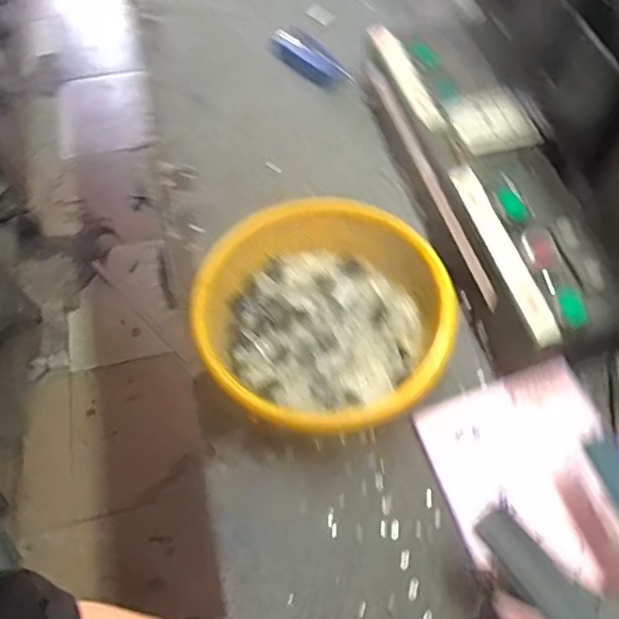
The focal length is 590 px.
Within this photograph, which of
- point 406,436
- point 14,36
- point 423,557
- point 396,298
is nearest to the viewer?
point 423,557

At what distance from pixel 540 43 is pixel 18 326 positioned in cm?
123.3

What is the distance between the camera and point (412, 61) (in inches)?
27.58

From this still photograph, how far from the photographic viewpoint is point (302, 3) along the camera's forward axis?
0.854m

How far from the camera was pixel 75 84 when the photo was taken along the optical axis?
211.5 centimetres

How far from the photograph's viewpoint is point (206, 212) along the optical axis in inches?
27.23

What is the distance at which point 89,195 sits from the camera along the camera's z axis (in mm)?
1858

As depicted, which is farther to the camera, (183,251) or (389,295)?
(183,251)

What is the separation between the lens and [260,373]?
55.4 centimetres

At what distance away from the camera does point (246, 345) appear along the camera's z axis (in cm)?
56.8

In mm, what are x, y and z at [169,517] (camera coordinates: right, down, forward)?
(-328, 488, 1381)

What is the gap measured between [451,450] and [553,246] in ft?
0.691

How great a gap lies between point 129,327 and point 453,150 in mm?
1260

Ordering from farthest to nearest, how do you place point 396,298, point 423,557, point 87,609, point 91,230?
point 91,230 > point 396,298 > point 423,557 > point 87,609

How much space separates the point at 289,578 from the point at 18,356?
1.151 m

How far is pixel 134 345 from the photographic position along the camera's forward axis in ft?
5.475

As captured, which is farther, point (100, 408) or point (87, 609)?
point (100, 408)

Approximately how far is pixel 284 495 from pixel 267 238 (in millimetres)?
248

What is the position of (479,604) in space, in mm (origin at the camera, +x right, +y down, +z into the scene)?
(137, 237, 466)

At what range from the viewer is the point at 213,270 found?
0.559 m

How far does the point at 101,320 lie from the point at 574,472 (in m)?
1.427

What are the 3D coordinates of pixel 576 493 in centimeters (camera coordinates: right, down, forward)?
(23.5, 16.2, 50.9)
